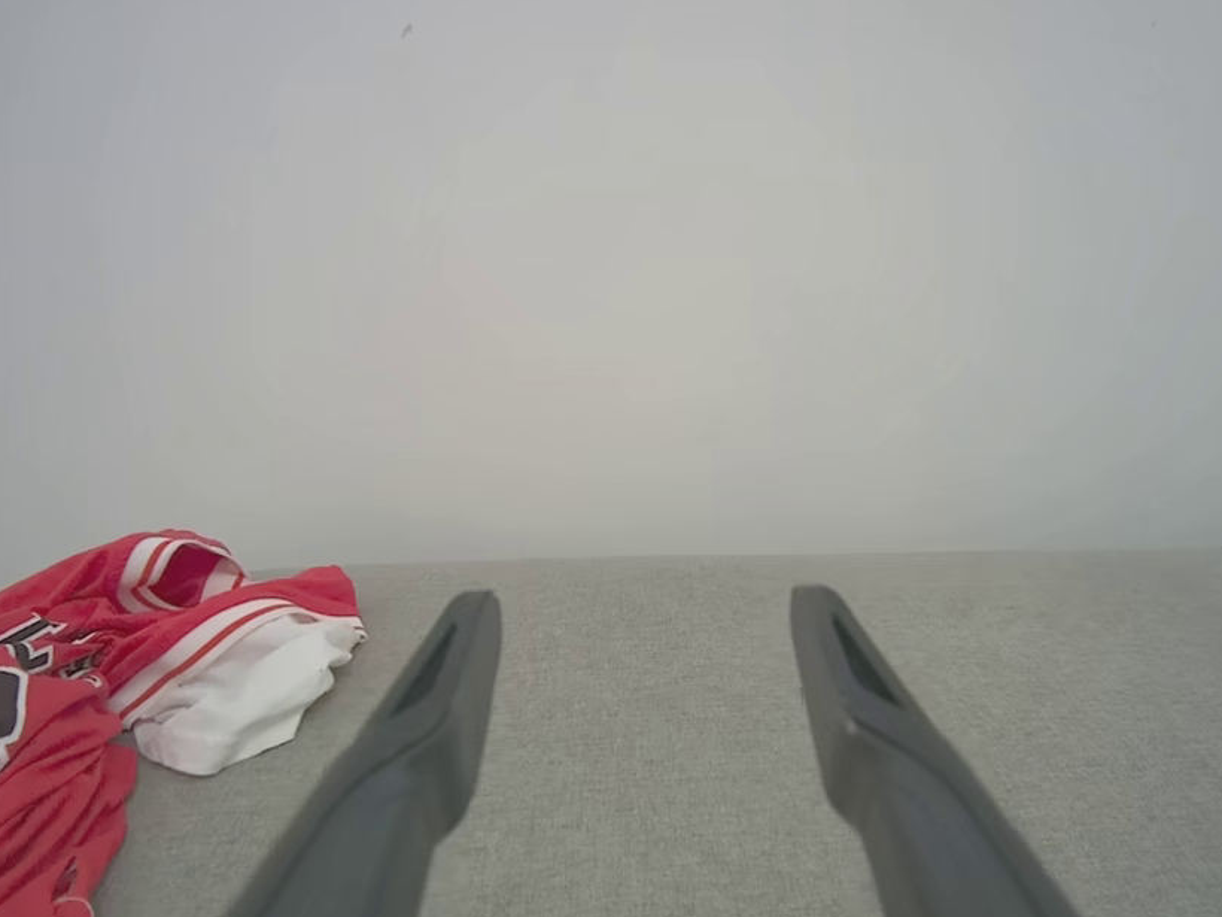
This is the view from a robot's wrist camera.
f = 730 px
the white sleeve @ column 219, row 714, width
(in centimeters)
Close to 5cm.

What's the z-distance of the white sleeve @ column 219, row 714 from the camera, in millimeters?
About 313mm.

